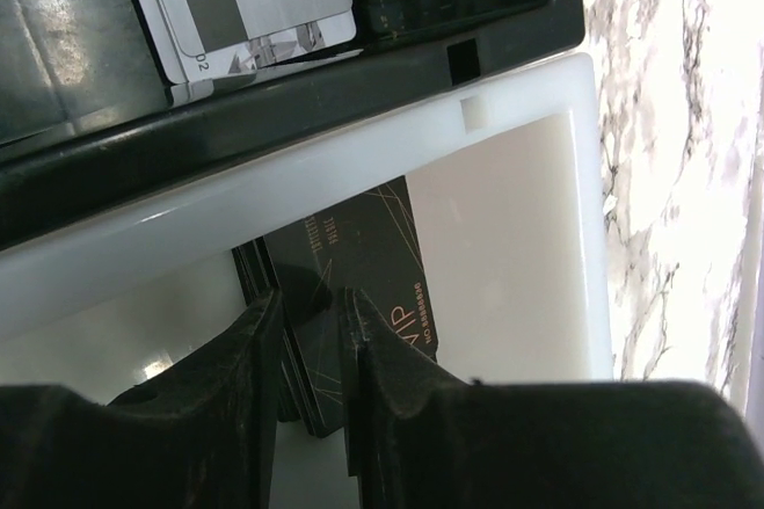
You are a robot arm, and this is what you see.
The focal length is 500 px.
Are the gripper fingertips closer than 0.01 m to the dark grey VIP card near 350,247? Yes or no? No
